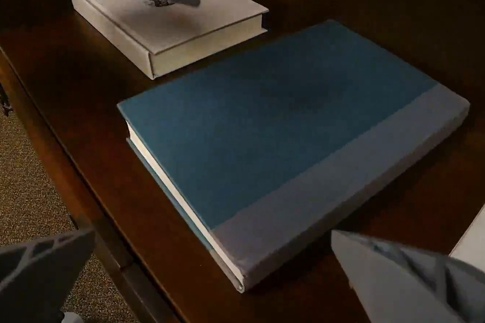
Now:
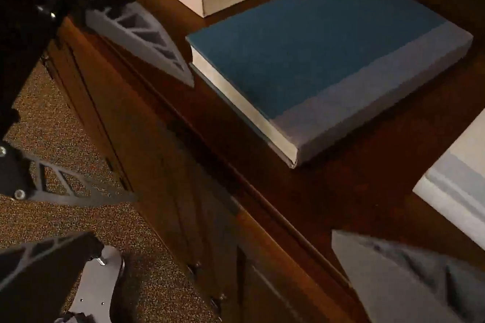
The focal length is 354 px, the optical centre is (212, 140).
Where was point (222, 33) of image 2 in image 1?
[164, 101]
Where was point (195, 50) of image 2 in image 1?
[129, 123]
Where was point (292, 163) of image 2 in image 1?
[241, 286]
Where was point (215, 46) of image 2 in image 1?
[152, 120]
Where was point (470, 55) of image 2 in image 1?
[465, 128]
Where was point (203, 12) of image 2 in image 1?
[153, 73]
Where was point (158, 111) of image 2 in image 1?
[83, 200]
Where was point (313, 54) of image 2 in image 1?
[273, 132]
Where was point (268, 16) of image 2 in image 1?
[222, 82]
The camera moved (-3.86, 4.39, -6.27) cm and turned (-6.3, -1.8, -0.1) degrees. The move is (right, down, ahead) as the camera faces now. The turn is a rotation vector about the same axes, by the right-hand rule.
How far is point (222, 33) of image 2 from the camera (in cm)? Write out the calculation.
In image 1: (164, 101)
Lens distortion: small
Corrected for the turn = (164, 101) rotated by (6.3, 1.8, 0.1) degrees = (175, 61)
Disparity in x = 175 - 222 = -47 px
Pixels from centre = 175 - 212 = -37 px
Depth = (focal length × move right - pixels from centre × move ahead) / disparity = (354 × (-3.86) - (-37) × (-6.27)) / (-47) = (-1366.44 - 231.99) / (-47) = -1598.43 / (-47) = 34.0 cm
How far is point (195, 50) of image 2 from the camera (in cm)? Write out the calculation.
In image 1: (129, 123)
Lens distortion: small
Corrected for the turn = (129, 123) rotated by (6.3, 1.8, 0.1) degrees = (140, 84)
Disparity in x = 140 - 195 = -55 px
Pixels from centre = 140 - 212 = -72 px
Depth = (focal length × move right - pixels from centre × move ahead) / disparity = (354 × (-3.86) - (-72) × (-6.27)) / (-55) = (-1366.44 - 451.44) / (-55) = -1817.88 / (-55) = 33.1 cm
